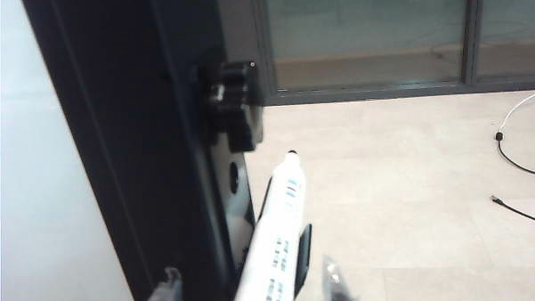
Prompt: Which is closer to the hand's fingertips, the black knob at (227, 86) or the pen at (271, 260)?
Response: pen

